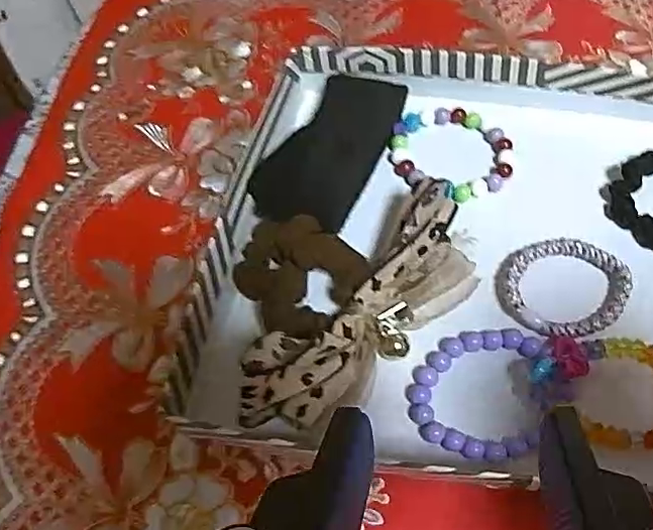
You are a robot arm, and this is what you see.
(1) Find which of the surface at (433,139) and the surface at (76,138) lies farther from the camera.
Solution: Between the surface at (433,139) and the surface at (76,138), the object deeper in the scene is the surface at (76,138).
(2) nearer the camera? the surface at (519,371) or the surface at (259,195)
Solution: The surface at (519,371) and the surface at (259,195) differ in depth, and the closer of them is the surface at (519,371).
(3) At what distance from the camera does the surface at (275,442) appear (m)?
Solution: Relative to the camera, the surface at (275,442) sits at a depth of 0.242m.
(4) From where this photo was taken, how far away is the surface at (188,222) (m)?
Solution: The distance from the camera to the surface at (188,222) is 0.349m.
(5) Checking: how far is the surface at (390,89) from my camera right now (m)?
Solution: The photo places the surface at (390,89) at a depth of 0.343m.
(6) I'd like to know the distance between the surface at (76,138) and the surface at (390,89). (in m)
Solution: The straight-line distance between the surface at (76,138) and the surface at (390,89) is 0.222m.
